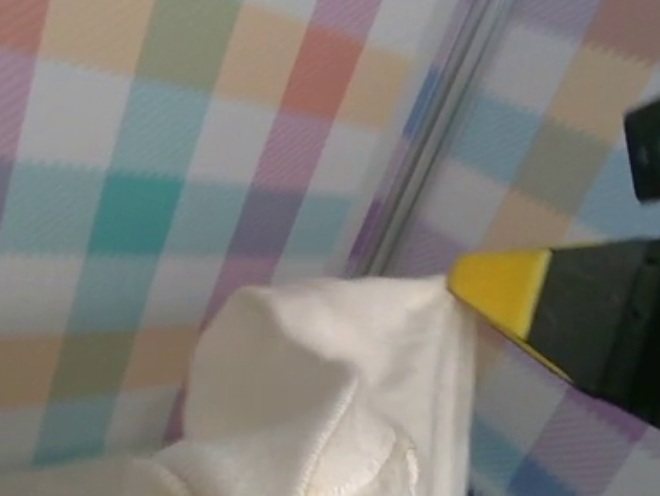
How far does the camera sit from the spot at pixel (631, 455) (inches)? 29.1 in.
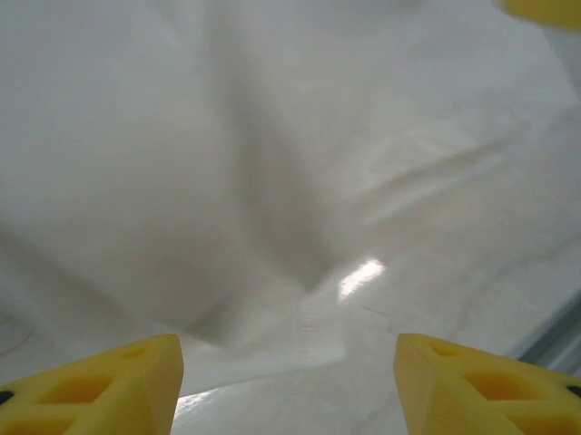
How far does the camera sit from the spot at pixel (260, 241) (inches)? 6.4 in.
